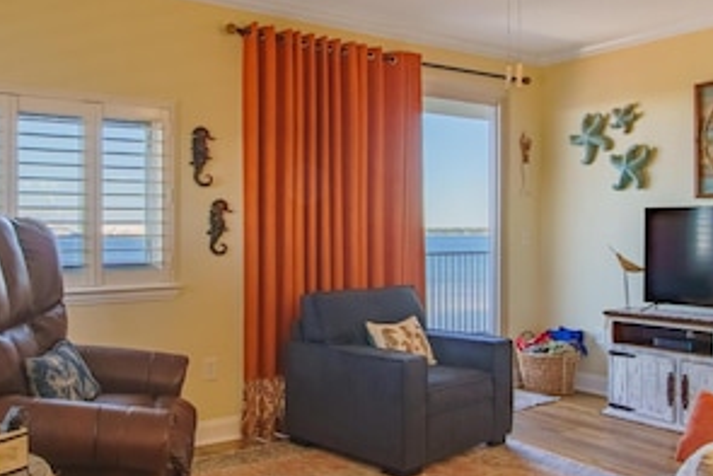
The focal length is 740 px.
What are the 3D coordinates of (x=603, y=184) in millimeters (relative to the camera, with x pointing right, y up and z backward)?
(1820, 392, -5415)

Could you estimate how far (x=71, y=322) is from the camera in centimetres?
380

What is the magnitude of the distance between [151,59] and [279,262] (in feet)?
4.44

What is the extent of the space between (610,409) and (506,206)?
5.53 ft

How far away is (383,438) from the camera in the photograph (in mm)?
3657

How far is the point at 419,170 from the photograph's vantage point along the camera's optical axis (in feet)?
16.4

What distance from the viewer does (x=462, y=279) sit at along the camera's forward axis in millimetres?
6010

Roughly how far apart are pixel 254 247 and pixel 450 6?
1.90 metres

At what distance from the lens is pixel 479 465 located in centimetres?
382

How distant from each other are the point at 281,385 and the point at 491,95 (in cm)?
272

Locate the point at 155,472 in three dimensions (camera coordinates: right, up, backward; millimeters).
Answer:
(-671, -786, -2485)

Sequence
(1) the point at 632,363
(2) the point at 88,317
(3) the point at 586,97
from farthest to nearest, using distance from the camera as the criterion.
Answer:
(3) the point at 586,97 > (1) the point at 632,363 > (2) the point at 88,317

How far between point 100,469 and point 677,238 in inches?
148

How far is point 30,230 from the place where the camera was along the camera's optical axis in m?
3.31

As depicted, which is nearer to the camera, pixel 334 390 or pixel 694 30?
pixel 334 390

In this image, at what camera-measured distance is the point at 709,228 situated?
455 centimetres

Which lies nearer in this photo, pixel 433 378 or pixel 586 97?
pixel 433 378

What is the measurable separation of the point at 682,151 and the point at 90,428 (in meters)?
4.11

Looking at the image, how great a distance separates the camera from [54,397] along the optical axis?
9.16 feet

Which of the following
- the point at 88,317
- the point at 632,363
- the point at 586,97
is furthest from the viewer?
the point at 586,97

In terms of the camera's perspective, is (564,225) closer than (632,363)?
No

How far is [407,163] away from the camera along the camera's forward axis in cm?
495

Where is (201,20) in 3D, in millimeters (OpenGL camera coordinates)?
(-878, 1239, -4225)
